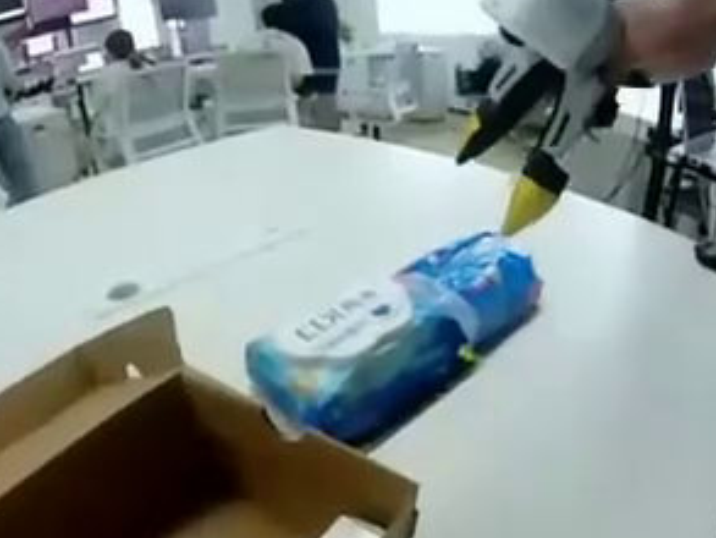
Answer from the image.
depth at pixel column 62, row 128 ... 2737 mm
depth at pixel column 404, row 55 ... 4069 mm
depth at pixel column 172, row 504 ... 282 mm
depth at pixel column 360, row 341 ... 347 mm
